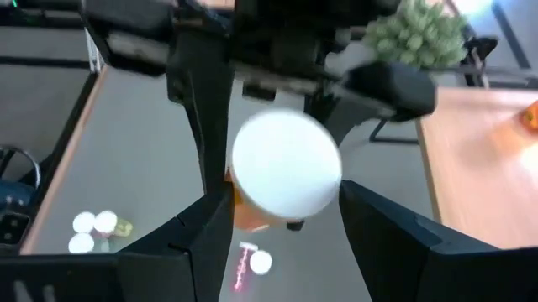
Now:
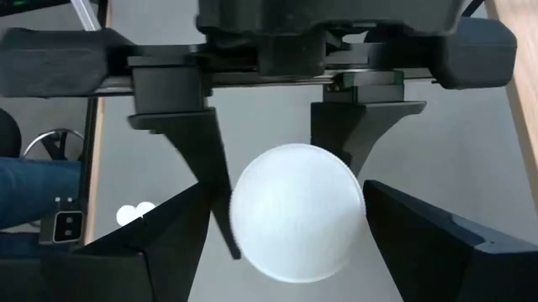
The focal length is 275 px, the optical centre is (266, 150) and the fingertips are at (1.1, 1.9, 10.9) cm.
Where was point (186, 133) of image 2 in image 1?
[205, 103]
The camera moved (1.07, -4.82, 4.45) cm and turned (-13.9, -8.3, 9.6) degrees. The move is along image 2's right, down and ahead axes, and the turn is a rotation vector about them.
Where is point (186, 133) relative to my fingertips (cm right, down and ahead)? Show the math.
Match in image 1: (205, 103)
Lens distortion: small
Without the rotation = (205, 103) rotated by (13.9, 8.3, -9.6) degrees = (230, 41)
Disparity in y = 41 − 133 = -92 px
Pixels from centre = 41 − 150 = -109 px
Depth = (focal length × move down − pixels from centre × move ahead) ÷ disparity = (275 × (-4.82) − (-109) × 4.45) ÷ (-92) = (-1325.5 − (-485.05)) ÷ (-92) = -840.45 ÷ (-92) = 9.1 cm
Right of the camera = (x − centre x) × depth ÷ focal length = (186 − 266) × 9.1 ÷ 275 = -2.6 cm
Down from the camera = (y − centre y) × depth ÷ focal length = (133 − 150) × 9.1 ÷ 275 = -0.6 cm
Offset = (right, down, depth) − fingertips = (-2.6, -0.6, 9.1) − (1.1, 1.9, 10.9) = (-3.7, -2.5, -1.8) cm
Between the fingers? no
